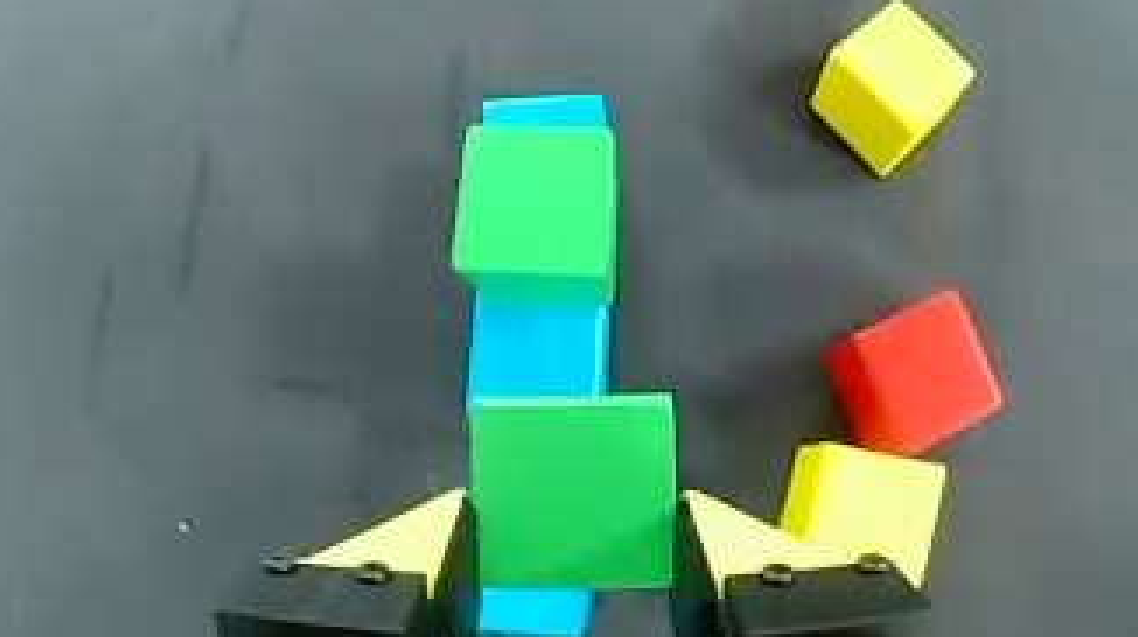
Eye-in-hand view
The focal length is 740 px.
**Is the green cube at (576,481) closer to the camera than the blue cubes at (540,351)? Select closer if so, farther if not.
A: farther
B: closer**
B

**In terms of width, is the green cube at (576,481) smaller than 2.1 centimetres?
A: No
B: Yes**
A

**Which direction on screen, down or up, brings the blue cubes at (540,351) to the green cube at (576,481)?
A: up
B: down**
B

